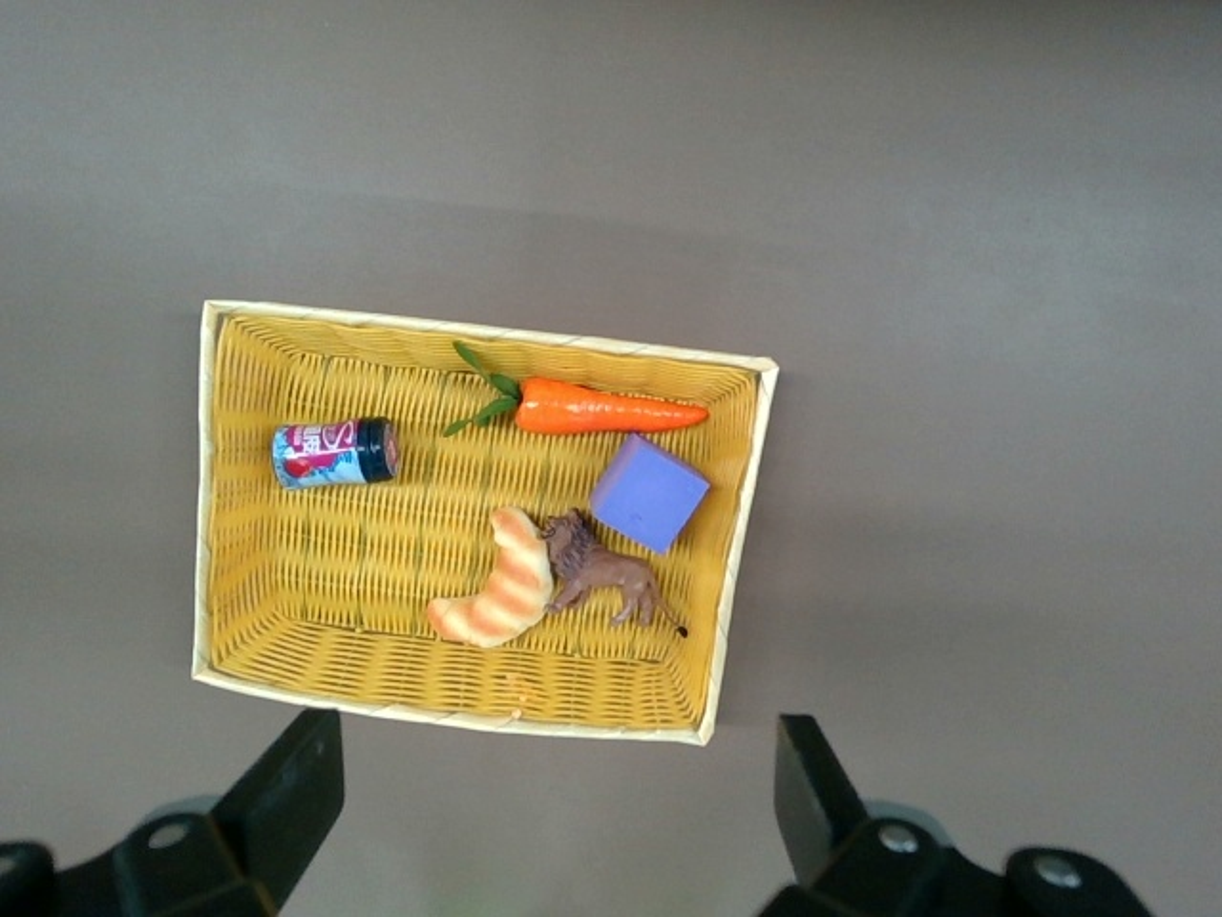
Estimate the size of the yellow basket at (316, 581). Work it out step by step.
True span: about 38.1 cm
Edges: (200, 495), (737, 556)
Span in pixels = sqrt((737 - 200)^2 + (556 - 495)^2) = 540 px
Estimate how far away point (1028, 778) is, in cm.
63.7
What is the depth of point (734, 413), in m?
0.54
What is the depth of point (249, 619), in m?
0.57
